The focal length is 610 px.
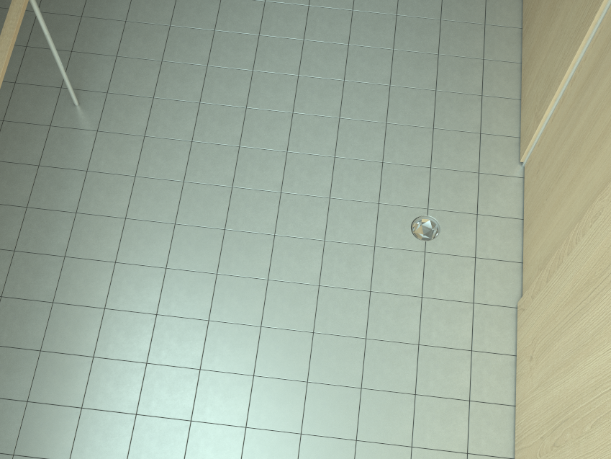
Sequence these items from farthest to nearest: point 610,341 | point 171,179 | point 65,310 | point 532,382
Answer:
point 171,179, point 65,310, point 532,382, point 610,341

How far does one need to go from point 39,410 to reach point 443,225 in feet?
9.05

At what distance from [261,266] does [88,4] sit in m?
2.50

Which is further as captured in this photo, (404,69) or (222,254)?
(404,69)

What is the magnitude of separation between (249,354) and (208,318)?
349 mm

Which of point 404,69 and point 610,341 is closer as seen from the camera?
point 610,341

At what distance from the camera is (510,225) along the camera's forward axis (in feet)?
13.7

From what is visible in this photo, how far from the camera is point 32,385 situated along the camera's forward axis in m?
3.50

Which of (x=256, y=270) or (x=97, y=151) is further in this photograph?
(x=97, y=151)

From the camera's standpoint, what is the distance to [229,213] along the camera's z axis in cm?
418

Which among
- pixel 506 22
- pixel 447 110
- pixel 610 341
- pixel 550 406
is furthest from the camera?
pixel 506 22

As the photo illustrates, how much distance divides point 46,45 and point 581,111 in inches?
142

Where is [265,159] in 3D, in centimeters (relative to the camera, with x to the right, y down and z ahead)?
(-27, -44, 442)

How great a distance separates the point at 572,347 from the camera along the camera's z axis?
2.87 m

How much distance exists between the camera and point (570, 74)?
3835 millimetres

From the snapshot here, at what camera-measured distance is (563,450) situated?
2685 mm

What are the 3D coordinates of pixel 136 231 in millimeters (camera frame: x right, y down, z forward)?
(-1083, 19, 4089)

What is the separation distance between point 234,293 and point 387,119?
1675mm

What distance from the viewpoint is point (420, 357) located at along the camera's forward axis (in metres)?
3.65

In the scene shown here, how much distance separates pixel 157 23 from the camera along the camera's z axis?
5.05 metres

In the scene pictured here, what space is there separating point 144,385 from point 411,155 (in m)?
2.35

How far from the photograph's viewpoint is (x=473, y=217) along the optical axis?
4.21m

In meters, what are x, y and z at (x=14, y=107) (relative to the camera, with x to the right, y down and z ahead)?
(-1.99, -0.79, 4.61)
